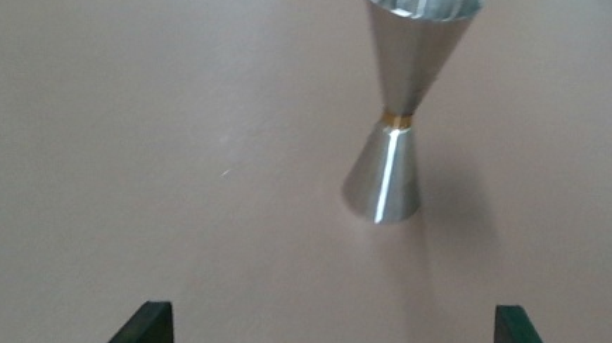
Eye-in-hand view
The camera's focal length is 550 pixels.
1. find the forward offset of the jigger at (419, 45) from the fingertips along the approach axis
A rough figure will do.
Roughly 5 cm.
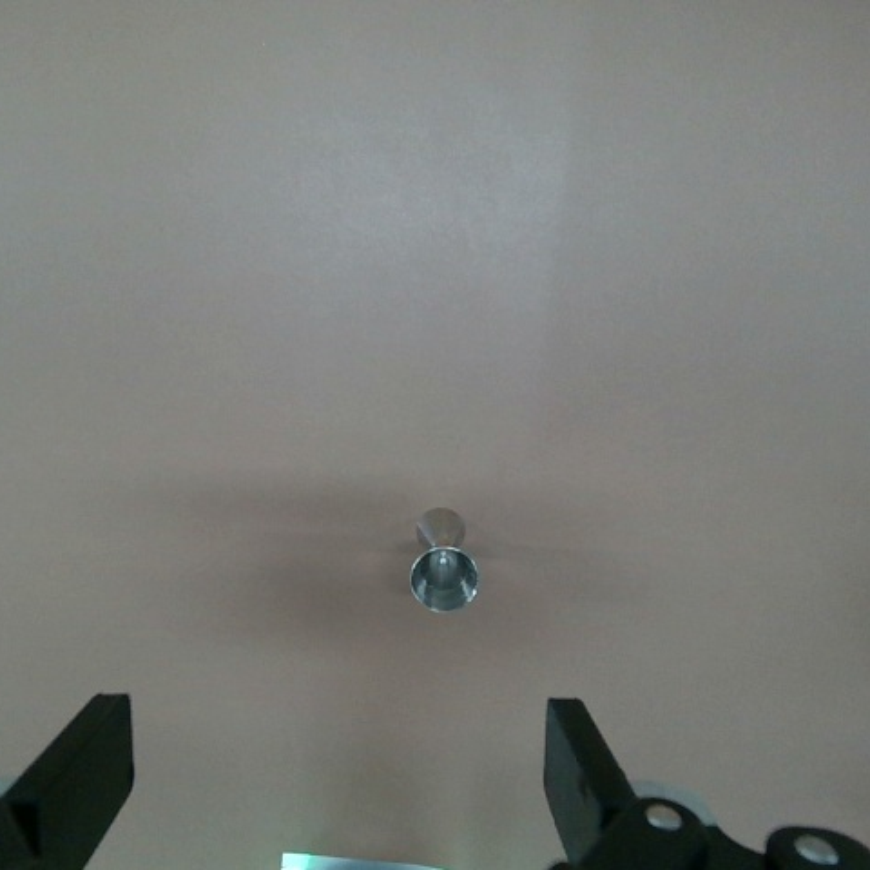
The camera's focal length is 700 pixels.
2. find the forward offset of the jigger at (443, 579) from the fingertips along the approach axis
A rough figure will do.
Roughly 35 cm.
